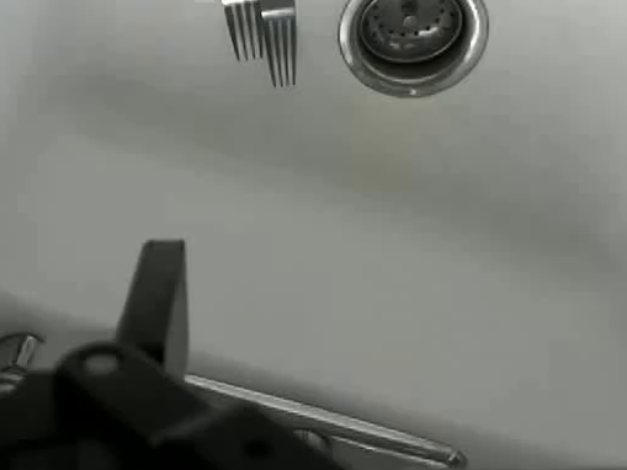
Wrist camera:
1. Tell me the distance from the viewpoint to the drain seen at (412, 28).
Around 69.6cm
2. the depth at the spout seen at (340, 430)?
Around 65.6cm
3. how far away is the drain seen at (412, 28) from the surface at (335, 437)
Around 31.2cm
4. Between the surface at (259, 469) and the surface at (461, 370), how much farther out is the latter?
Around 63.4cm
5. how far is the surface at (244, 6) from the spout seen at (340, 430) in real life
Around 32.0cm
